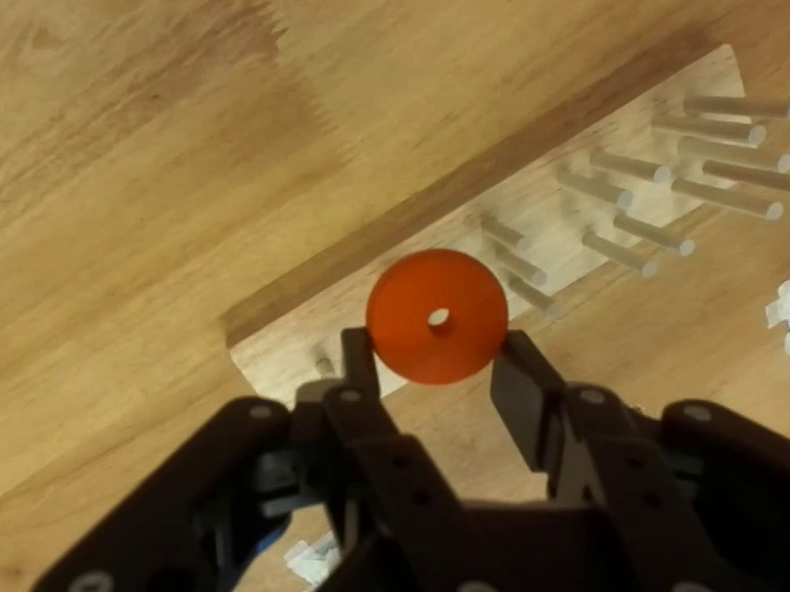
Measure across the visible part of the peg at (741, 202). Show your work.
True size ≈ 4.0 cm
Edge pixels: (672, 184), (781, 213)
Apparent size = sqrt((781 - 672)^2 + (213 - 184)^2) = 113 px
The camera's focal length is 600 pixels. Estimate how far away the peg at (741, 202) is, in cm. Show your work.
Depth = focal length * true size / apparent size = 600 * 4.0 / 113 = 21.2 cm
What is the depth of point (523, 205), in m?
0.22
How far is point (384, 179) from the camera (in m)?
0.22
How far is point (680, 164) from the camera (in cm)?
22.9
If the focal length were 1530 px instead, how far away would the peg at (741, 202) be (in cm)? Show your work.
Depth = focal length * true size / apparent size = 1530 * 4.0 / 113 = 54.2 cm
